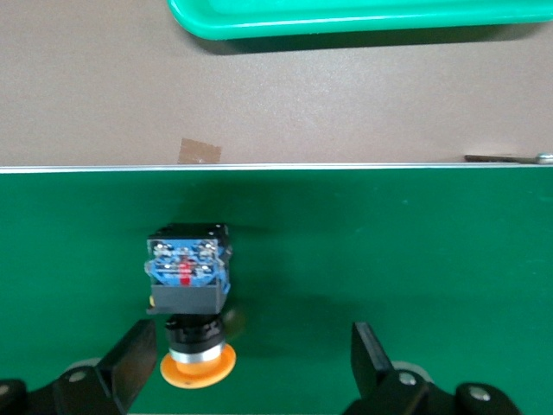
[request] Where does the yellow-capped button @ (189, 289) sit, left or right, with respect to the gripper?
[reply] The yellow-capped button @ (189, 289)? left.
